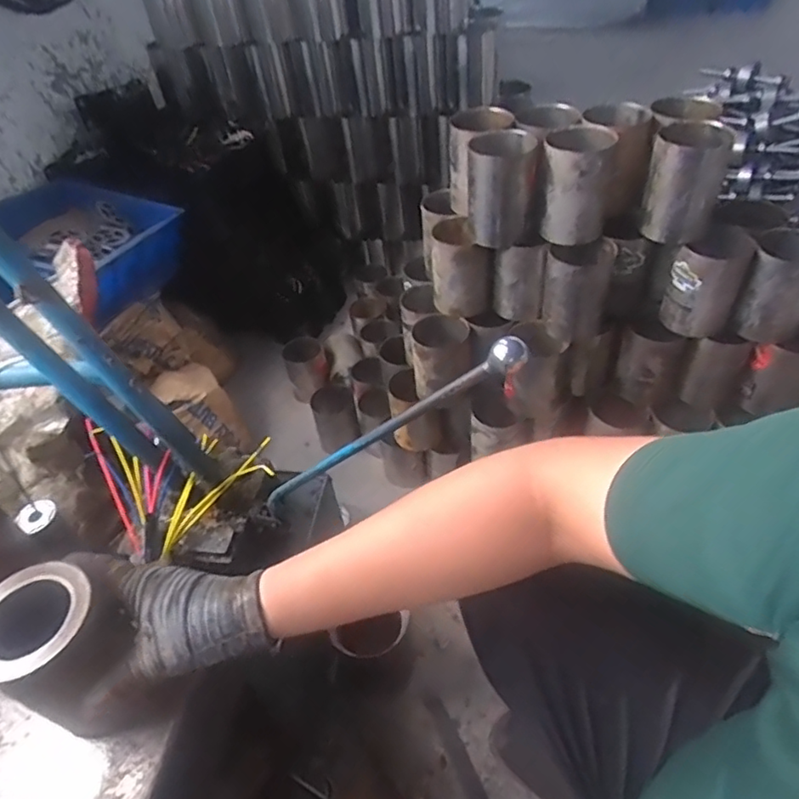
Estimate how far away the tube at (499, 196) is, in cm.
81.7
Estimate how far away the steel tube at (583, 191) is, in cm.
79.5
